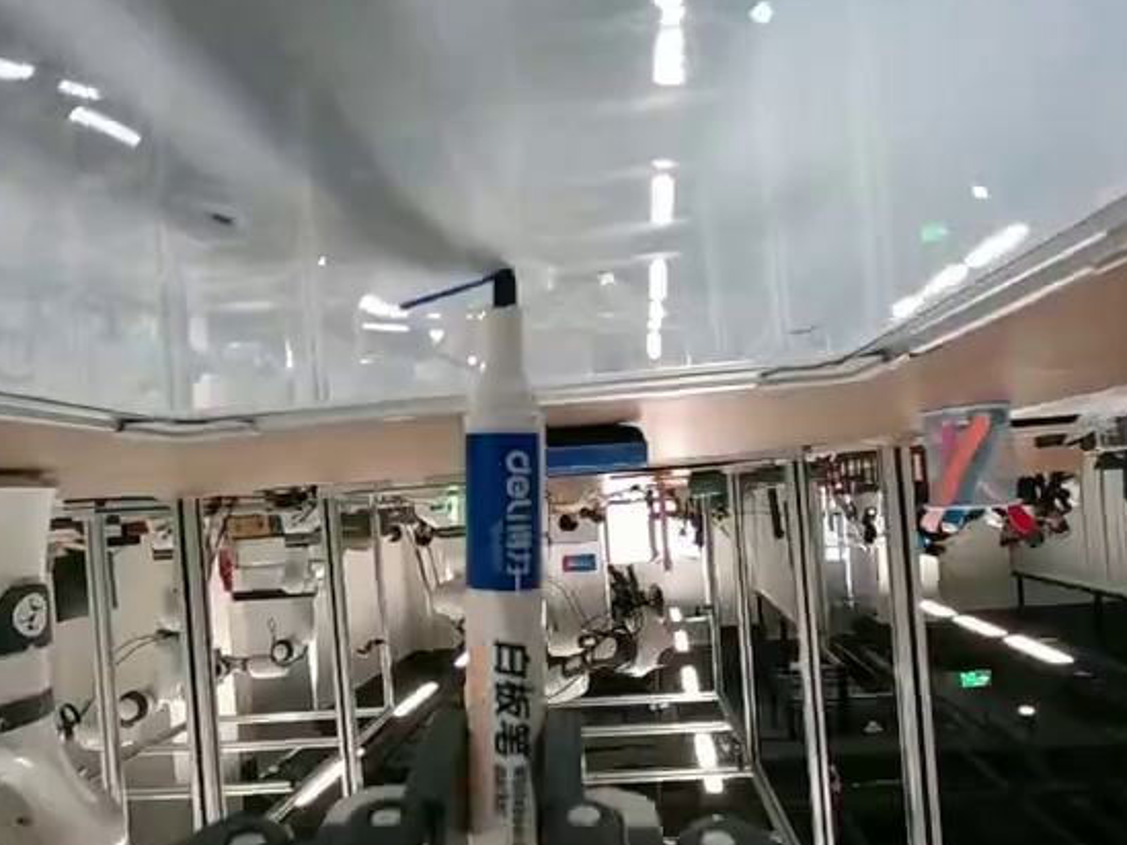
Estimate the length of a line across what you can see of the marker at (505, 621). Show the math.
Physical size ~ 1.3 cm
Edges: (467, 621), (542, 621)
Apparent size = 542 - 467 = 75 px
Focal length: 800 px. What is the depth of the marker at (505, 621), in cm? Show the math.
Depth = focal length * physical size / apparent size = 800 * 1.3 / 75 = 13.9 cm
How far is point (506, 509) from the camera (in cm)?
13.9
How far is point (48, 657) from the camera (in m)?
0.702
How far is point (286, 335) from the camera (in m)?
0.196
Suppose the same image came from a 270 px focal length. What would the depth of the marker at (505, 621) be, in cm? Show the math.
Depth = focal length * physical size / apparent size = 270 * 1.3 / 75 = 4.7 cm
